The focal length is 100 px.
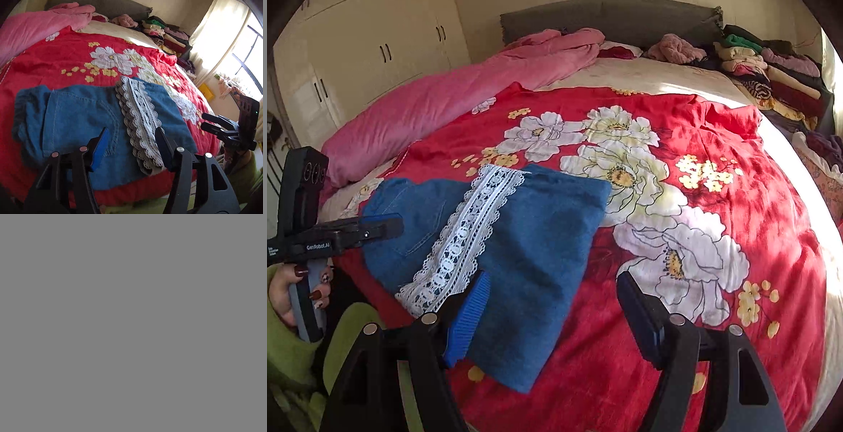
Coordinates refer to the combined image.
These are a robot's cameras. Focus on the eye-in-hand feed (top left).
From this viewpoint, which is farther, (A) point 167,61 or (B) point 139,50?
(A) point 167,61

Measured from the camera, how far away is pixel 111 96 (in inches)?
7.82

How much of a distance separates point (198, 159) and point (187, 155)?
15 millimetres

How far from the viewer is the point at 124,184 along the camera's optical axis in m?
0.124

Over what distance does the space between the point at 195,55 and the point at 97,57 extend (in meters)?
2.024

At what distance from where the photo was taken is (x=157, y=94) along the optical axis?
0.266 meters

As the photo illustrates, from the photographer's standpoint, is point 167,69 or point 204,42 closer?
point 167,69

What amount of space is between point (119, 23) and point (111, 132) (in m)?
1.778

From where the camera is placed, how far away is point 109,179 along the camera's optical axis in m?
0.107

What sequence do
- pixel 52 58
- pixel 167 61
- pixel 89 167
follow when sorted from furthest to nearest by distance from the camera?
1. pixel 167 61
2. pixel 52 58
3. pixel 89 167

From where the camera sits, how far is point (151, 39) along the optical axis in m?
1.432

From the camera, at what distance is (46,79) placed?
173mm

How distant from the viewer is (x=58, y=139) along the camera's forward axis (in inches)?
3.59

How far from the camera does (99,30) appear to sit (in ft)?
2.135

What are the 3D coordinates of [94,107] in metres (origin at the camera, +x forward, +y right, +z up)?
(0.161, -0.061, -0.005)

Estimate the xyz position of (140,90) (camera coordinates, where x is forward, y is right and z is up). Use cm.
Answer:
(22.8, 2.1, 3.3)

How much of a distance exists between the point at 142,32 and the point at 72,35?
59.14 inches
